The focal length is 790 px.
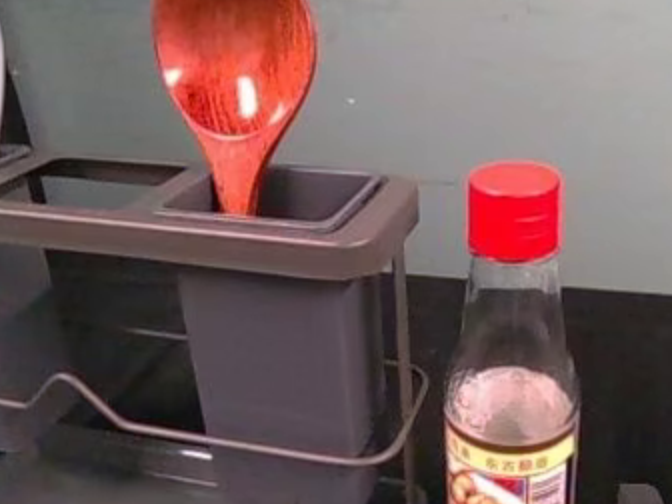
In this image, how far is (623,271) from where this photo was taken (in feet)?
2.67

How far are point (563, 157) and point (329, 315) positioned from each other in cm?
59.3

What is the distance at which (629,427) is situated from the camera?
38.8 centimetres

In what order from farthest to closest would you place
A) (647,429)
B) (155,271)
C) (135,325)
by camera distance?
(155,271) > (135,325) > (647,429)

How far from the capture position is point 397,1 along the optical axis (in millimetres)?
761

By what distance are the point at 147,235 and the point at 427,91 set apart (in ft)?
1.93

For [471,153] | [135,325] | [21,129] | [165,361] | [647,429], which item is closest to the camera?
[647,429]

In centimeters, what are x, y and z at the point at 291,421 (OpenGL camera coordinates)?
(-1.5, -5.7, -27.2)

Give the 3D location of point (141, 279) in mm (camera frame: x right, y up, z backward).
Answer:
(-137, -19, -574)

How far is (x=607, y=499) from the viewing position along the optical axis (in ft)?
1.13

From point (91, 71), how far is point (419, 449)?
2.212 ft

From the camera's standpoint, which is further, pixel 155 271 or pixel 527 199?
pixel 155 271

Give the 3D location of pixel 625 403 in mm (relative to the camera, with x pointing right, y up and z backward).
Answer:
(152, -79, -405)

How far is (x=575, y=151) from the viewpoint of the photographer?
77.1 cm

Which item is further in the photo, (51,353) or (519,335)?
(51,353)

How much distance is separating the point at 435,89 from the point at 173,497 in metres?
0.54

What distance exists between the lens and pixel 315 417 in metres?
0.27

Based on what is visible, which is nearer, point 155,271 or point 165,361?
point 165,361

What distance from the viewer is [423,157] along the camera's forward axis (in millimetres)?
826

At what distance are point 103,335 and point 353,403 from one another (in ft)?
0.96

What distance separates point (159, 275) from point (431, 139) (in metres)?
0.35

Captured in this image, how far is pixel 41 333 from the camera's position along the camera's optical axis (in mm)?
342

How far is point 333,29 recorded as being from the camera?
2.606ft
